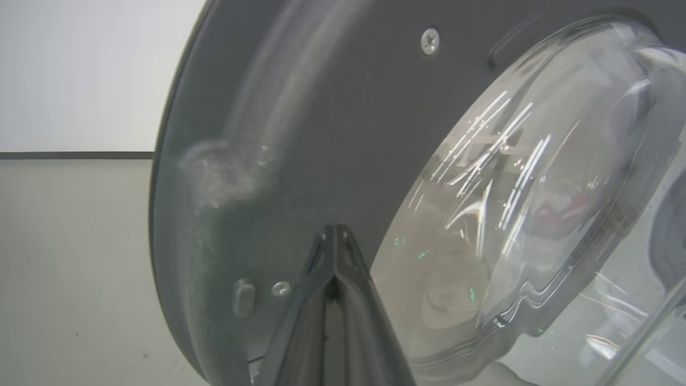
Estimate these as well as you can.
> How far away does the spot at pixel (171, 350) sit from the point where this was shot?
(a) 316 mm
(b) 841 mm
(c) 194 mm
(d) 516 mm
d
